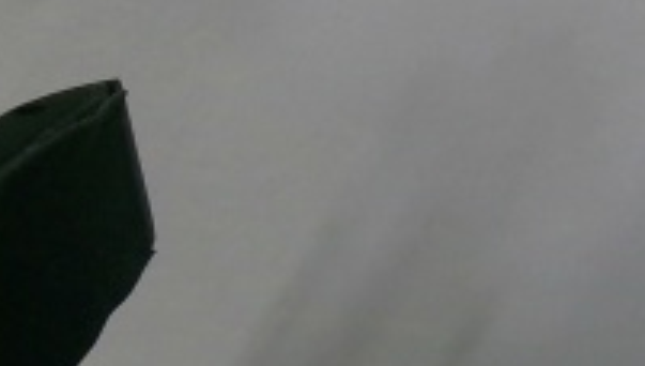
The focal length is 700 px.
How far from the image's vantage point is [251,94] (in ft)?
0.53

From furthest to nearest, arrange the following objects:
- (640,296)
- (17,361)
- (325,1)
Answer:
(325,1) > (640,296) > (17,361)

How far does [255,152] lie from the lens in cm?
16.0

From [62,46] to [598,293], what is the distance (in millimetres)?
132

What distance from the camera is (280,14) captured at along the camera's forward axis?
0.537 ft

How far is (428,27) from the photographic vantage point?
15.7cm

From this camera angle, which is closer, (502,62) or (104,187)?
(104,187)

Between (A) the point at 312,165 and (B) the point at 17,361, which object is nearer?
(B) the point at 17,361

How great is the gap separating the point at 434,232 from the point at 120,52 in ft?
0.27

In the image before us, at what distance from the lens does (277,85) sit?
161 millimetres

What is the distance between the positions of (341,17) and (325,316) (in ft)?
0.22

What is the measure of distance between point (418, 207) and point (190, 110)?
55 mm

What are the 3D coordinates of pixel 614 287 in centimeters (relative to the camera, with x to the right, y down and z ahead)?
(6.3, 2.3, 14.3)

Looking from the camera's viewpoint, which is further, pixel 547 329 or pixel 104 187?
pixel 547 329

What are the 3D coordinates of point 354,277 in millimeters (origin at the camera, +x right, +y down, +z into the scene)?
(7, 20, 152)

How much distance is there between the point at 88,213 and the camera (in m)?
0.08

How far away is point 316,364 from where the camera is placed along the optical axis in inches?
5.95

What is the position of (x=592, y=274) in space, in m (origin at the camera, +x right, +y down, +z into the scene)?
(0.058, 0.020, 0.144)

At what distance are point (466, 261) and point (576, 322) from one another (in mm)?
27

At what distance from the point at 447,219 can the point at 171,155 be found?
63 millimetres

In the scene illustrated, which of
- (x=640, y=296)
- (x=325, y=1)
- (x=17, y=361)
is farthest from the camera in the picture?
(x=325, y=1)

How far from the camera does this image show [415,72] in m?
0.16

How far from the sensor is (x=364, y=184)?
155 millimetres
